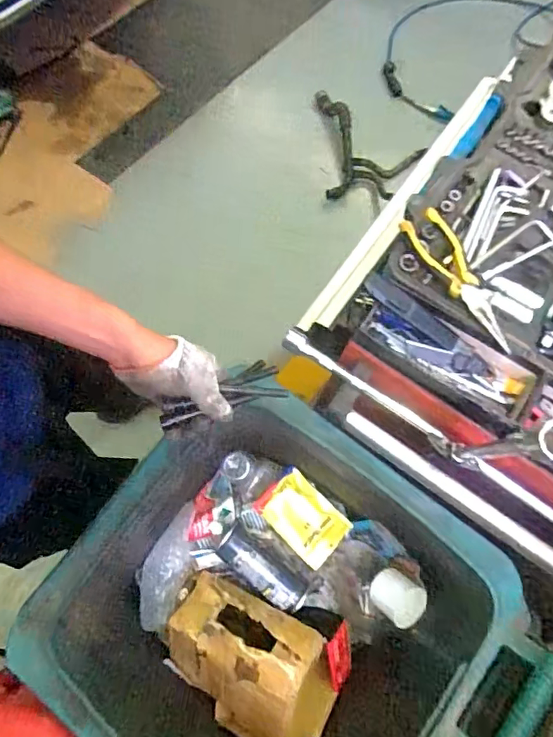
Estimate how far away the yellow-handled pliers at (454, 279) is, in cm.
60.2
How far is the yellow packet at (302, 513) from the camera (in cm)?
86.0
